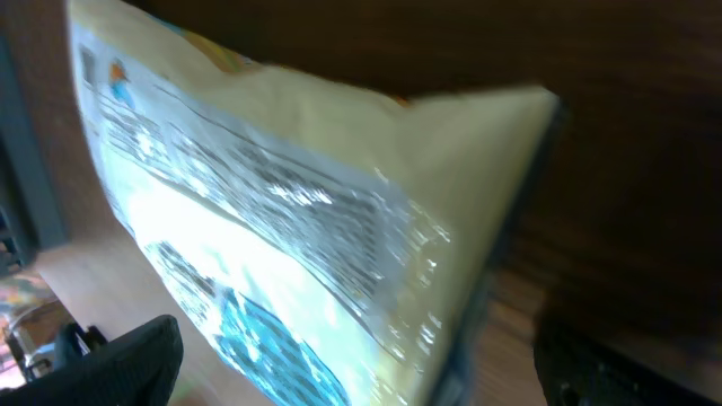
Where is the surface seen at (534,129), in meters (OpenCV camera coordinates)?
(0.039, -0.016, 0.080)

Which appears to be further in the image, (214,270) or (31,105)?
(31,105)

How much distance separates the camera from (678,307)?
0.250 ft

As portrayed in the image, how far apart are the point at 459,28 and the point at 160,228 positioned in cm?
13.0

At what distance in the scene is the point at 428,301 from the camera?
8.0 centimetres

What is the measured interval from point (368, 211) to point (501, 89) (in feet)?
0.141

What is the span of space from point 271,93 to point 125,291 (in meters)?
0.356

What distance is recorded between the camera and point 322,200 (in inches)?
3.38

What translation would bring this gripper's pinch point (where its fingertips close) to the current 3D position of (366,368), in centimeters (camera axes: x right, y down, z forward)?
(0.2, 0.9, 0.1)

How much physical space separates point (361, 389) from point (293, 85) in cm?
8.3

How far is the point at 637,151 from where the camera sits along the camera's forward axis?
73 millimetres

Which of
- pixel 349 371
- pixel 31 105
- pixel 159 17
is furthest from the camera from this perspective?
pixel 31 105

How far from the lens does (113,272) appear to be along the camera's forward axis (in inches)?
14.47

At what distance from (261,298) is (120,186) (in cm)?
9.0

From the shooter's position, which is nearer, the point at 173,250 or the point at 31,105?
the point at 173,250

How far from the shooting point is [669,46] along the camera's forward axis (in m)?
0.066

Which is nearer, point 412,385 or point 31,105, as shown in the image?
point 412,385

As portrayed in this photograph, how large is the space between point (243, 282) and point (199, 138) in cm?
4.8

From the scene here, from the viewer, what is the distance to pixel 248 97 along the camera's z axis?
0.308 ft

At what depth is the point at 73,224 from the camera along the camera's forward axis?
1.355 feet

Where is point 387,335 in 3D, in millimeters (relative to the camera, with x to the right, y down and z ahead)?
(7, 32, 88)

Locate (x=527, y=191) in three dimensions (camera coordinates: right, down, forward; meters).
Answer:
(0.041, -0.003, 0.089)

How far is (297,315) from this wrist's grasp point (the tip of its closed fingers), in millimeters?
22

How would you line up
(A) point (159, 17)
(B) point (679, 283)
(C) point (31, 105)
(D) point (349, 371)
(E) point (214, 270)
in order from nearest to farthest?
(B) point (679, 283) → (D) point (349, 371) → (E) point (214, 270) → (A) point (159, 17) → (C) point (31, 105)

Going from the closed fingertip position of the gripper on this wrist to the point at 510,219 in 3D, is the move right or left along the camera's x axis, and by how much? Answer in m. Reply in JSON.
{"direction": "right", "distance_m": 0.039}

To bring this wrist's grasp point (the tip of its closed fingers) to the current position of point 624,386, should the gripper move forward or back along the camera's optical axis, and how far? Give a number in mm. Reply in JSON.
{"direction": "back", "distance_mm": 30}

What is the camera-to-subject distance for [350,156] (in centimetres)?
7.8
